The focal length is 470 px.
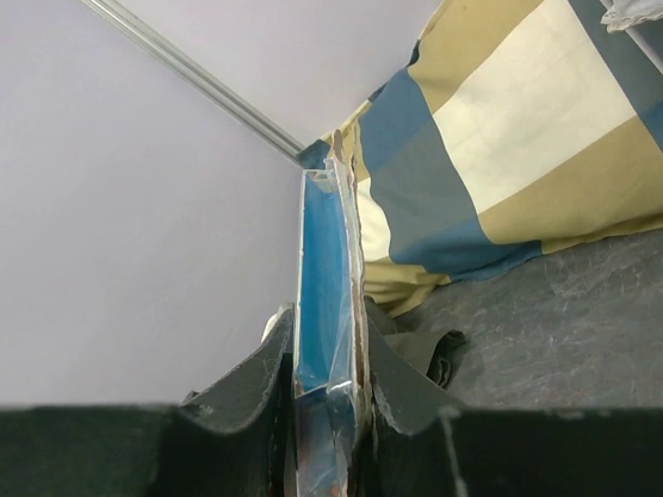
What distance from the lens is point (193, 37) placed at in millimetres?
868

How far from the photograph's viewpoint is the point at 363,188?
2.409ft

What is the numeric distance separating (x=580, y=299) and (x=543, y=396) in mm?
112

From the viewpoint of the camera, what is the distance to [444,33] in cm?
54.2

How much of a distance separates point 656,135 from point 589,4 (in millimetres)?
129

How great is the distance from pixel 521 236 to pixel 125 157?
2.248ft

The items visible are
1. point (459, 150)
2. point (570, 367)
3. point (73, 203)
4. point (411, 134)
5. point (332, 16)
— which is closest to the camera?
point (570, 367)

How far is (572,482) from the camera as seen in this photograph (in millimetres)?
30

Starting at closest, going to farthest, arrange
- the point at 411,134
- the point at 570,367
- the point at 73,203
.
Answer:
the point at 570,367 → the point at 411,134 → the point at 73,203

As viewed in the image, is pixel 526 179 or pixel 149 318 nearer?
pixel 526 179

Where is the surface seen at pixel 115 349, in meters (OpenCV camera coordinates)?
(-0.356, 0.167, 0.762)

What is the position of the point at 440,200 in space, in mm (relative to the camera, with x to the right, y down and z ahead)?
(139, -61, 596)

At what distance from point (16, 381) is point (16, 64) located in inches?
20.89

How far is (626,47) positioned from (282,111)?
0.647 meters

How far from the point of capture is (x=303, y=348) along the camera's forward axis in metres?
0.106

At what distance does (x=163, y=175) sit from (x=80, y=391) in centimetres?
39.7

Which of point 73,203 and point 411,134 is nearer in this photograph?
point 411,134

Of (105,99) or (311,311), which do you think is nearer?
(311,311)

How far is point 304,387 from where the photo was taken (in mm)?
100

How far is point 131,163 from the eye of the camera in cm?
84.6

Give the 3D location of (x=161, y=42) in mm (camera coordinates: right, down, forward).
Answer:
(-329, -399, 901)

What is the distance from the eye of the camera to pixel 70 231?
77.4 centimetres

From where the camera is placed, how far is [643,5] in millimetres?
217
